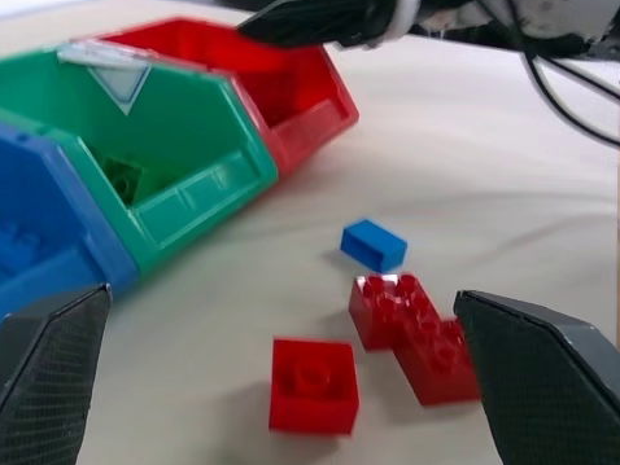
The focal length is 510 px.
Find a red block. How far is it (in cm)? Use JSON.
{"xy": [315, 400], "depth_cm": 18.7}
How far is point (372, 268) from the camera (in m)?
0.284
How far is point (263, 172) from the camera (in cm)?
30.2
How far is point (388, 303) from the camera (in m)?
0.231
